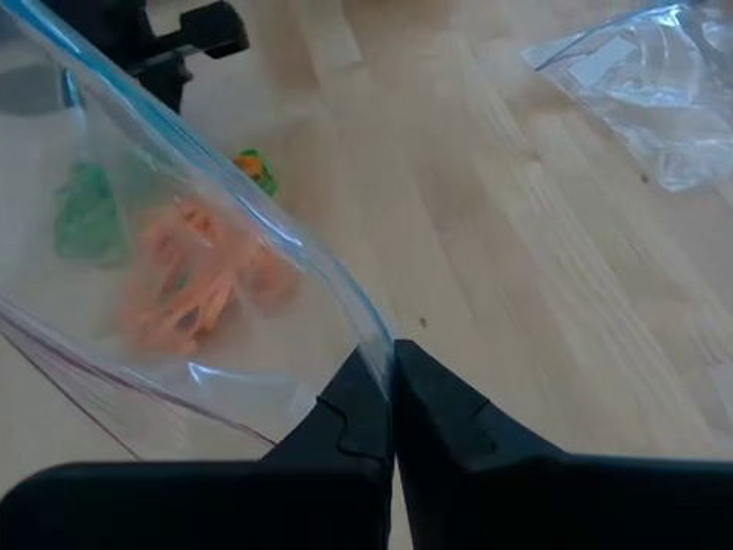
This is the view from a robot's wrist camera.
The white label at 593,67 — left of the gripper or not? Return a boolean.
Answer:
false
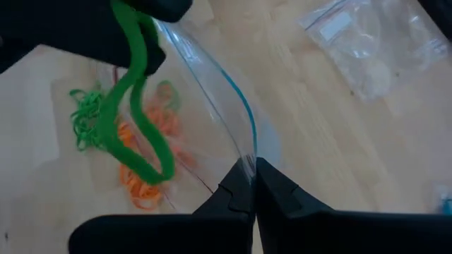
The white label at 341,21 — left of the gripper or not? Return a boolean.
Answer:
false
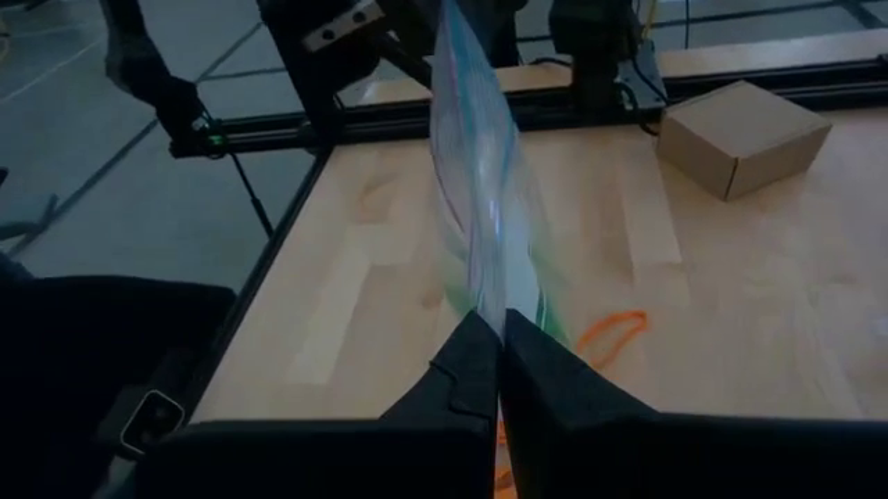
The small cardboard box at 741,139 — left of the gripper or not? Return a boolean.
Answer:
false
